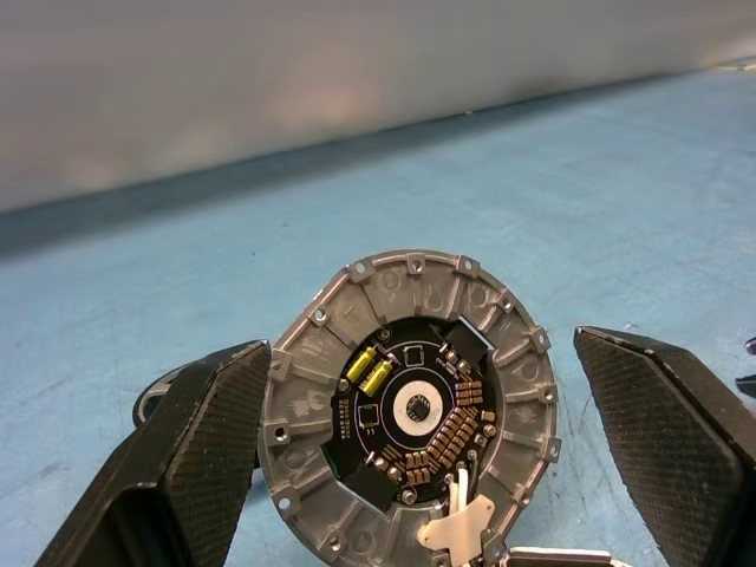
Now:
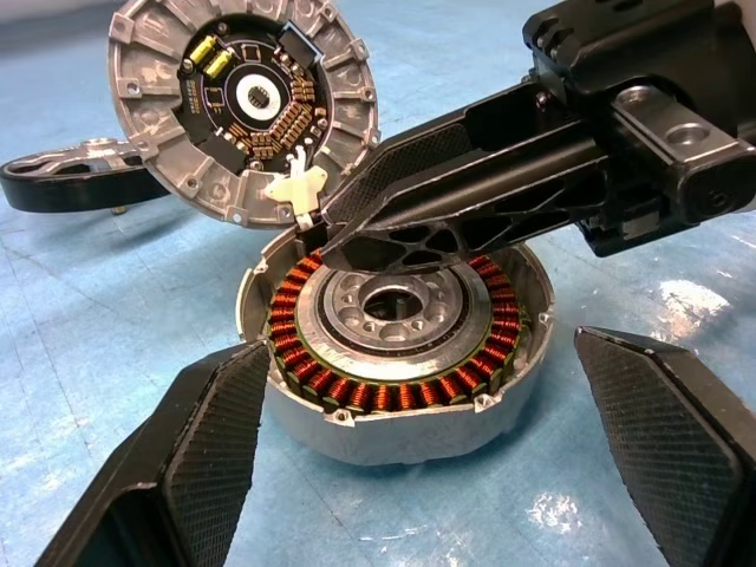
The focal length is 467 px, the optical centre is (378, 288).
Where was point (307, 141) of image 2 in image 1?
[470, 454]
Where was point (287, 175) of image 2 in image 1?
[445, 506]
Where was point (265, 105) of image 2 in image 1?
[424, 417]
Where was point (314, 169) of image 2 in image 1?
[479, 500]
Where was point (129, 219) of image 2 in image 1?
hidden
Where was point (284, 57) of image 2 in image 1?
[450, 354]
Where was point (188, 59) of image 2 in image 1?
[344, 379]
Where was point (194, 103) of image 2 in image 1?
[345, 426]
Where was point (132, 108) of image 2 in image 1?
[278, 452]
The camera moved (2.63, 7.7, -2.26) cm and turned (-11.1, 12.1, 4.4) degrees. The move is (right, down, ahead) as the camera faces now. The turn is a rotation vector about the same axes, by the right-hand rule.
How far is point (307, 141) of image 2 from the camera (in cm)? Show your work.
Same point in image 1: (470, 454)
Lens distortion: small
Without the rotation = (470, 454) rotated by (11.1, -12.1, -4.4) degrees = (376, 352)
Disparity in y = 352 - 141 = 211 px
Pixels from centre = 352 - 288 = 64 px
Depth = (focal length * move down - pixels from centre * move ahead) / disparity = (467 * 7.7 - 64 * (-2.26)) / 211 = (3595.9 - (-144.64)) / 211 = 3740.54 / 211 = 17.7 cm
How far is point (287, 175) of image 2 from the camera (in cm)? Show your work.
Same point in image 1: (445, 506)
Lens distortion: small
Without the rotation = (445, 506) rotated by (11.1, -12.1, -4.4) degrees = (356, 400)
Disparity in y = 400 - 175 = 225 px
Pixels from centre = 400 - 288 = 112 px
Depth = (focal length * move down - pixels from centre * move ahead) / disparity = (467 * 7.7 - 112 * (-2.26)) / 225 = (3595.9 - (-253.12)) / 225 = 3849.02 / 225 = 17.1 cm
